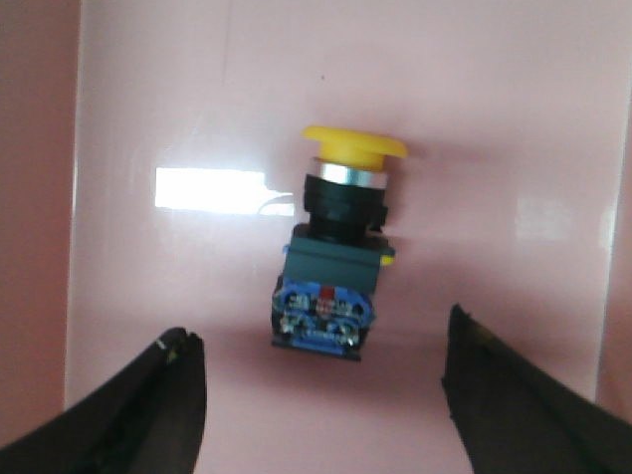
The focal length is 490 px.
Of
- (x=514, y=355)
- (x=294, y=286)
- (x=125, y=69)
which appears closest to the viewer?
(x=514, y=355)

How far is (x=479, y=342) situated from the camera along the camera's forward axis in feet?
0.324

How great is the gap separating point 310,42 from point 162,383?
0.149 m

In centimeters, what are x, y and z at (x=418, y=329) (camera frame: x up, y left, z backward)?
(-3.8, -4.3, -20.5)

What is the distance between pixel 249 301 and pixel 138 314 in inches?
1.79

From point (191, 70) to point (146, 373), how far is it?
0.460 feet

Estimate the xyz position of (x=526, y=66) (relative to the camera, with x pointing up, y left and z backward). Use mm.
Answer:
(68, -84, -196)

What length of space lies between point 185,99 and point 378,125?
0.078m

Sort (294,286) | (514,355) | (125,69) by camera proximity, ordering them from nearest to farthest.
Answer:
(514,355) → (294,286) → (125,69)

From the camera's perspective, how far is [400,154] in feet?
0.557

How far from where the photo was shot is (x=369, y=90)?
0.196 metres

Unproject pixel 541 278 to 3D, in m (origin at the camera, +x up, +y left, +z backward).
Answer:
(-0.017, -0.093, -0.203)

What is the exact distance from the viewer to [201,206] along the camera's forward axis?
7.85 inches

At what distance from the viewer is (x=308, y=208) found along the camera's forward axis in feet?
0.568

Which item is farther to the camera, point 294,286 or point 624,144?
point 624,144

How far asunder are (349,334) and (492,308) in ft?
0.226

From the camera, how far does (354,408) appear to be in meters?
0.208

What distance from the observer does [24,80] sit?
0.533 feet

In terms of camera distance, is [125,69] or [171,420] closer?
[171,420]

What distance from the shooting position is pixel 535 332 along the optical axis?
205 millimetres

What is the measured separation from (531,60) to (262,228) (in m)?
0.127

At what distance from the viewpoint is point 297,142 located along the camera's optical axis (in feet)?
0.648
